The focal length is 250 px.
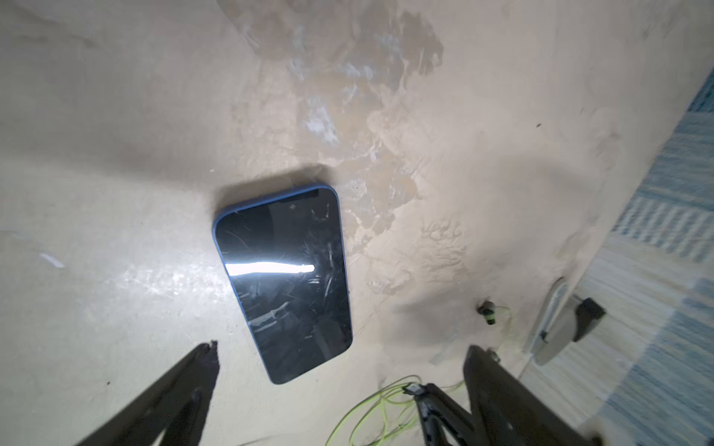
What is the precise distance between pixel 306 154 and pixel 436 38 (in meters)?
0.10

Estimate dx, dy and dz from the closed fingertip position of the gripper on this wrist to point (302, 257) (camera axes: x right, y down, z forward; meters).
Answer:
(-0.026, -0.027, 0.056)

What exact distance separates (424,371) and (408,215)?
202mm

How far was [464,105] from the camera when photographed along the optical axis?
16.7 cm

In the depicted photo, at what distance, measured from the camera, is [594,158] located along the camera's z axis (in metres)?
0.27

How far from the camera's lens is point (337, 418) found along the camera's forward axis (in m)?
0.25

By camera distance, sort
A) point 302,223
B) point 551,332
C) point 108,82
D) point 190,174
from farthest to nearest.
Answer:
point 551,332 > point 302,223 > point 190,174 > point 108,82

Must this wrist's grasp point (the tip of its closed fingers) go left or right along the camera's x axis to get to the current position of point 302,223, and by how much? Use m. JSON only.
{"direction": "left", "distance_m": 0.025}

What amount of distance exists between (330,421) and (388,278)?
15.7 cm

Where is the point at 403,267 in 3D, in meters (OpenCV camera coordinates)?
(0.047, 0.039, 0.202)

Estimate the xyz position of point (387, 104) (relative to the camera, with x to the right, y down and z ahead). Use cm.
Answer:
(2.4, -6.1, 14.4)

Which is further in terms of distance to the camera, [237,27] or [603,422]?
[603,422]

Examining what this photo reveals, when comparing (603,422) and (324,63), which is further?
(603,422)

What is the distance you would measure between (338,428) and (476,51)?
32.9cm

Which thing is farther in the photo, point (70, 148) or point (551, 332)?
point (551, 332)

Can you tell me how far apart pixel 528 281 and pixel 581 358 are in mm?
280

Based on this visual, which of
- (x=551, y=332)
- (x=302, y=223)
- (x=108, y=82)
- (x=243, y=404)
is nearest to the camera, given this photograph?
(x=108, y=82)

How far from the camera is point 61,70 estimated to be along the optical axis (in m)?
0.09

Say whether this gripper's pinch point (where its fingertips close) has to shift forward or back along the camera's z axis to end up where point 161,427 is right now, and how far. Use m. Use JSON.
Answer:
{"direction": "back", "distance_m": 0.027}

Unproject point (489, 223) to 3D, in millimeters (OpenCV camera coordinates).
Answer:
(133, 7, 229)

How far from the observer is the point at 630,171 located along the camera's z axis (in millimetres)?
321

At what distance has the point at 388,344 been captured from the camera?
0.773ft

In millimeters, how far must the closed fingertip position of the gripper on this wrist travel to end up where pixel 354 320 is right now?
111

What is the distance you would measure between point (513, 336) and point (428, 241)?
11.19 inches

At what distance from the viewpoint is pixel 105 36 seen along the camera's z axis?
0.292 feet

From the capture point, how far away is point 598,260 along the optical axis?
1.397 feet

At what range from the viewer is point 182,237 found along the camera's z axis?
0.410 feet
